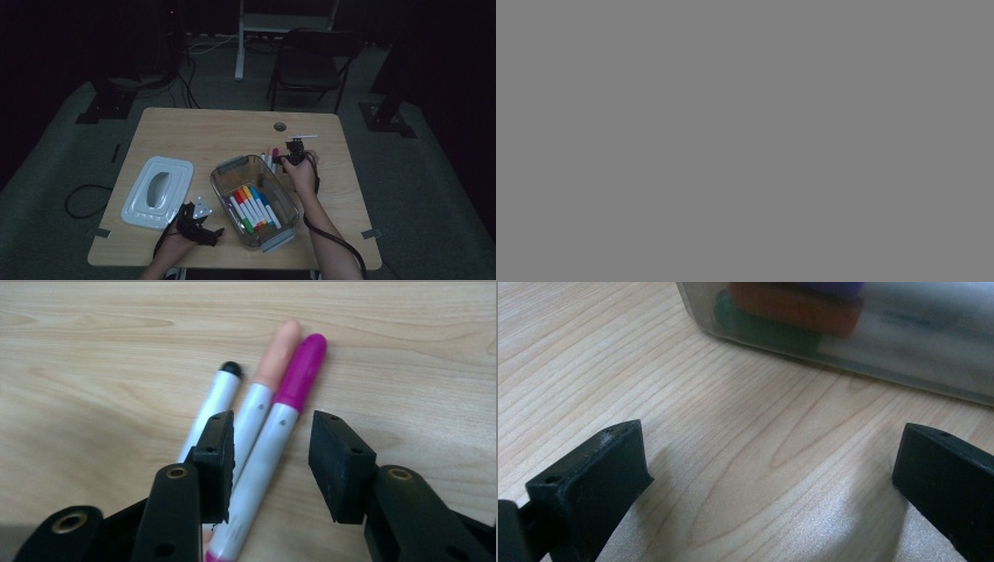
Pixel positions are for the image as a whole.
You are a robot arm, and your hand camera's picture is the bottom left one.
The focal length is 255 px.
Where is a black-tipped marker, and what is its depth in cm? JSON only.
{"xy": [219, 392], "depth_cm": 14.9}
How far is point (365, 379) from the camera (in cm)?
13.9
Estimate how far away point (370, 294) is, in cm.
15.4
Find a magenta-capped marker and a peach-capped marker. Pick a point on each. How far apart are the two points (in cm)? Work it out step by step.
Magenta-capped marker: pixel (293, 392), depth ≈ 13.3 cm
Peach-capped marker: pixel (271, 357), depth ≈ 14.3 cm
Offset in the image plane ≈ 2.3 cm
Depth offset = 14.3 − 13.3 = 1.0 cm
Total distance = √(offset in the image plane² + depth offset²) = √(2.3² + 1.0²) = 2.5 cm
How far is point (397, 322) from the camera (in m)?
0.143
